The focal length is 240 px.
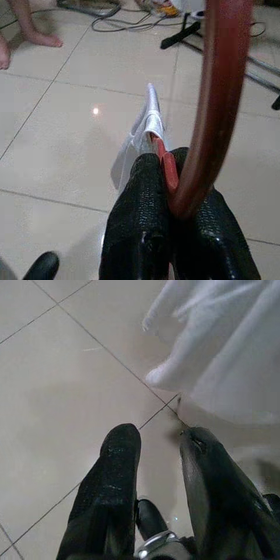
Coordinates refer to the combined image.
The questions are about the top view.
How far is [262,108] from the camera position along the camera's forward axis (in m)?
1.066

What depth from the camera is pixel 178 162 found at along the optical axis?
74 mm

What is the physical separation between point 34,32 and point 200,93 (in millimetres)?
1414

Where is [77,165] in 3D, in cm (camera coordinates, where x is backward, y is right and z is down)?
(-84.9, -22.2, 9.0)

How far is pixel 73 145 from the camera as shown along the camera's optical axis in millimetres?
895

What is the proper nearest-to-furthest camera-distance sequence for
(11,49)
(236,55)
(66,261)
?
1. (236,55)
2. (66,261)
3. (11,49)

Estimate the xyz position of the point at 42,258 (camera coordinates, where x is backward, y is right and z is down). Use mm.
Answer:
(-660, -268, 327)

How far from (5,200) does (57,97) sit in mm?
470

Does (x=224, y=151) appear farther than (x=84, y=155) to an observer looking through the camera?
No

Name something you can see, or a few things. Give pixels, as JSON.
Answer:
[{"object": "red hanger", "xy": [220, 99]}]

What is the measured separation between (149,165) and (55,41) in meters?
1.367

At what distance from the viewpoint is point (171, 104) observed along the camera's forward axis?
3.389 ft

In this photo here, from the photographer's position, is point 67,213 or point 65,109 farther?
point 65,109

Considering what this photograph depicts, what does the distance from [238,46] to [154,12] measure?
5.246 ft

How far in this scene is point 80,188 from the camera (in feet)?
2.624

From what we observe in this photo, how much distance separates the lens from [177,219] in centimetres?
6.1

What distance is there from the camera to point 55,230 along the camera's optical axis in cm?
71.6

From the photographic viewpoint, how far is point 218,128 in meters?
0.055
